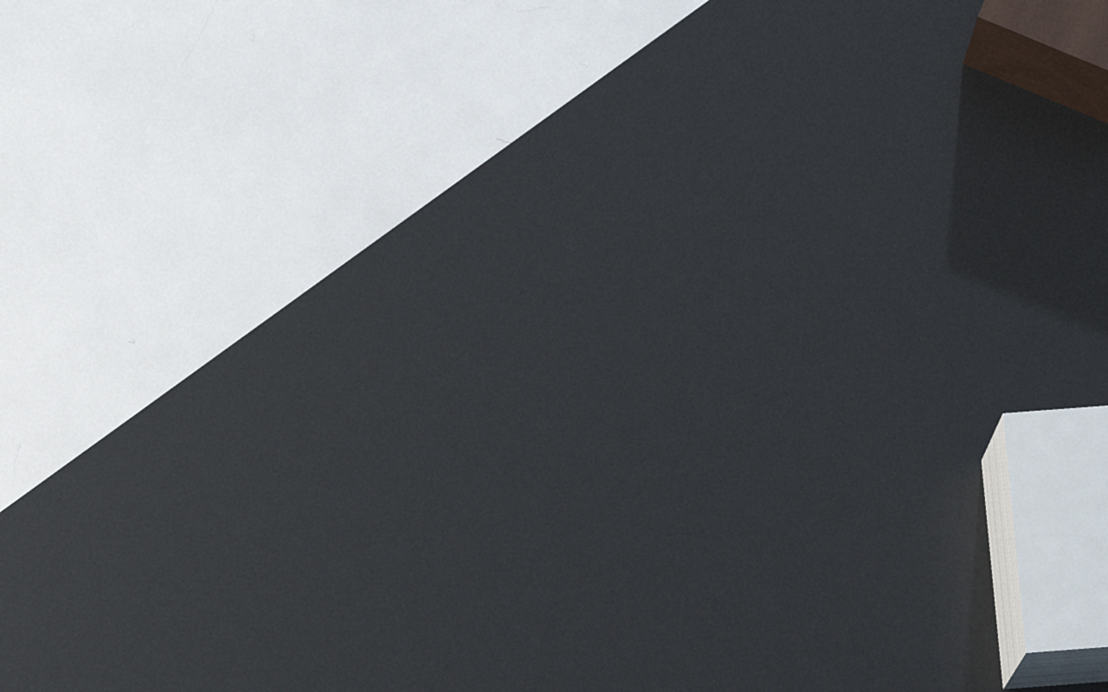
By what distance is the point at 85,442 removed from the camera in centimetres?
135.3

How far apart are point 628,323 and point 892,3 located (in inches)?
3.57

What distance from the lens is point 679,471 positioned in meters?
1.07

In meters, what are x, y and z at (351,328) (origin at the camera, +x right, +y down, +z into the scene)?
(-0.043, -0.004, 1.078)

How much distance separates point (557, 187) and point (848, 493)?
90mm

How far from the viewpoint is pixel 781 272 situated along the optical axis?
108.1 centimetres

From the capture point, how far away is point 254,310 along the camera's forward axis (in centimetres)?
136.1

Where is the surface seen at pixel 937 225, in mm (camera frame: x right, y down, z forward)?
(82, -26, 1083)

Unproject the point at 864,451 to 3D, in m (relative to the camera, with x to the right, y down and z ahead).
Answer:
(0.066, 0.022, 1.073)

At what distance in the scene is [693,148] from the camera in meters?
1.09

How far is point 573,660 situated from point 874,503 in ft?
0.23

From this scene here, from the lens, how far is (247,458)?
3.517 feet

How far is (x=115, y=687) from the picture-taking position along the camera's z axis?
106.2 cm

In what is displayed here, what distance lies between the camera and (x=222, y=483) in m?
1.07

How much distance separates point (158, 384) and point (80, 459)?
0.28m

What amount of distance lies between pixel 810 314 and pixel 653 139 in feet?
0.17

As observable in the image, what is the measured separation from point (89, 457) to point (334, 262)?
0.976 ft

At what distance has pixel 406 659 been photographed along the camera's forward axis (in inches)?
41.86
